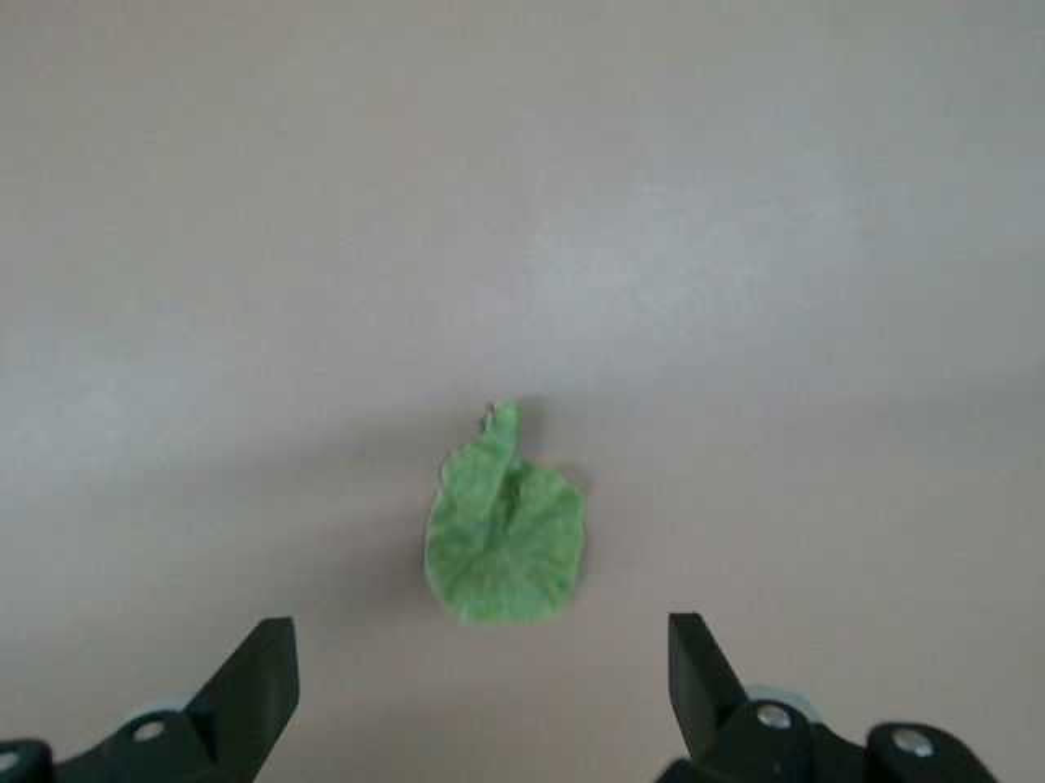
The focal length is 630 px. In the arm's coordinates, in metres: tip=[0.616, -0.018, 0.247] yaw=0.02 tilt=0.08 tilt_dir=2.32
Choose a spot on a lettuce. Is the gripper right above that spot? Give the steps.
Lettuce: at (506, 521)
Spot straight below the gripper: (527, 464)
Error right in the picture ≈ -0.014 m
Error up in the picture ≈ -0.038 m
Picture right, in the arm's axes = (cos(yaw), sin(yaw)) = (cos(0.02), sin(0.02)) = (1.000, 0.020)
Picture up, in the arm's axes = (-sin(yaw), cos(yaw)) = (-0.020, 1.000)
Move = error right × picture right + error up × picture up = -0.014 × (1.000, 0.020) + (-0.038) × (-0.020, 1.000) = (-0.013, -0.038) m
Target = tip + move = (0.616, -0.018) + (-0.013, -0.038) = (0.603, -0.056) m
Length of the move = √((-0.013)² + (-0.038)²) = 0.040 m
Lined up (within 0.02 m)? 0.040 ≥ 0.02, so no
